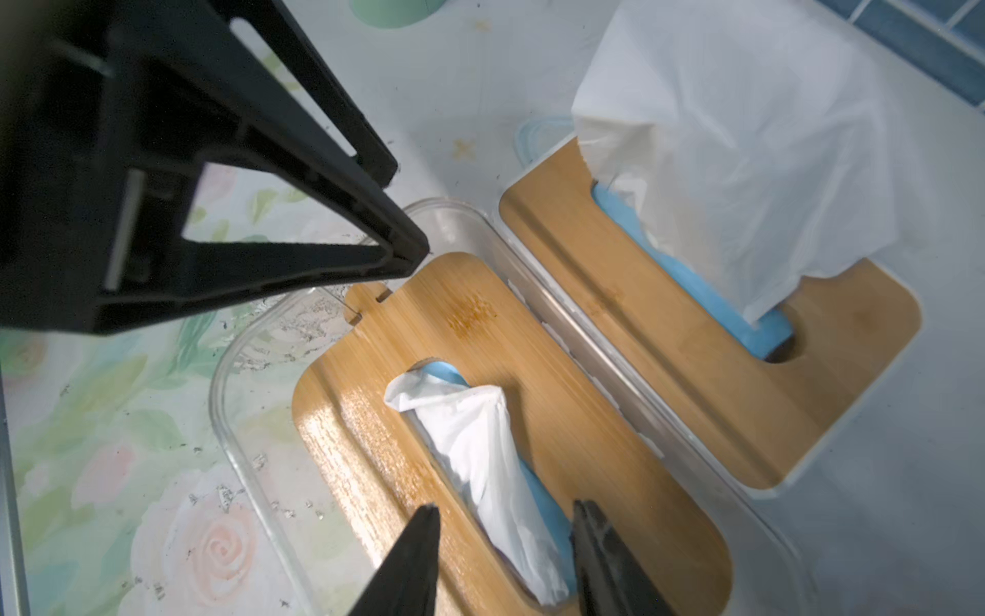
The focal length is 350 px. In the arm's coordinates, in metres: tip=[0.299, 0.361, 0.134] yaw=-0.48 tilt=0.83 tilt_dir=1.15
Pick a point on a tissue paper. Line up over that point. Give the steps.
Tissue paper: pixel (468, 442)
Going straight down, the gripper lands at: (504, 501)
Offset right in the picture: about -0.015 m
Offset up in the picture: about 0.019 m
Picture right, in the arm's axes = (cos(yaw), sin(yaw)) = (cos(-0.48), sin(-0.48)) = (0.887, -0.462)
Picture up, in the arm's axes = (-sin(yaw), cos(yaw)) = (0.462, 0.887)
Move = offset right * picture right + offset up * picture up = -0.015 * (0.887, -0.462) + 0.019 * (0.462, 0.887) = (-0.005, 0.024) m
Goal = tip + move = (0.299, 0.361) + (-0.005, 0.024) = (0.294, 0.385) m
Length of the move = sqrt((-0.005)^2 + 0.024^2) = 0.025 m
Lined up before the move (within 0.02 m)? 0.025 >= 0.02, so no
